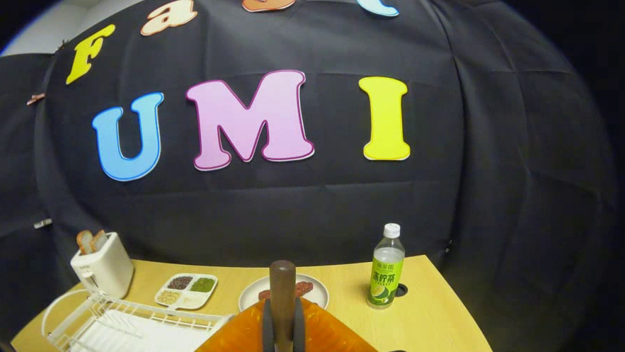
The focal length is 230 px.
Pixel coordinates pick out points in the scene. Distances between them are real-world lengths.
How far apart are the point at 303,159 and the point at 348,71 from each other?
34.9cm

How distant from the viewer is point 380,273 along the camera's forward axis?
38.5 cm

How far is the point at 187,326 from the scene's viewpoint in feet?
1.072

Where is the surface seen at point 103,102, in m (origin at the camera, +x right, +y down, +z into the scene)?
(-0.738, -0.360, 0.546)

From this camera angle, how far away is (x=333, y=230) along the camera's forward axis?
71.2cm

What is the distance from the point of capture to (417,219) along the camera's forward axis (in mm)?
752

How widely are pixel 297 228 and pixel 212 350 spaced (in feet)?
2.106

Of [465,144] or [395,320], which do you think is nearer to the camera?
[395,320]

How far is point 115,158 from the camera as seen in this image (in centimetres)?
58.7

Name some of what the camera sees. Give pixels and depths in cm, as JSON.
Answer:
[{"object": "divided dish", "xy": [186, 290], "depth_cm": 46.7}, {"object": "bottle", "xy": [386, 266], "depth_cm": 37.7}, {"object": "orange plate", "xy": [321, 339], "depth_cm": 8.0}, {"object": "bench", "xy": [442, 339], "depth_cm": 27.4}, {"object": "toaster", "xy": [104, 266], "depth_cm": 36.0}, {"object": "white rack", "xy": [124, 339], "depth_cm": 23.2}]

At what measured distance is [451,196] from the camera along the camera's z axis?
75.9cm

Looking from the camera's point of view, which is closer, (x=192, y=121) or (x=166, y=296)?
(x=166, y=296)

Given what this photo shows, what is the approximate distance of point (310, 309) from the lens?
0.367 feet

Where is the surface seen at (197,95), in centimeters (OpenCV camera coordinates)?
(-33.6, -29.3, 60.6)

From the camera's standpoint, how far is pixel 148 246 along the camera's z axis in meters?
0.652

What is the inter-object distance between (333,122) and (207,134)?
36.8cm

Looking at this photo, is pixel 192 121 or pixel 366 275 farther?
pixel 192 121

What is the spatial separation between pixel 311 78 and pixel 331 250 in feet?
2.038
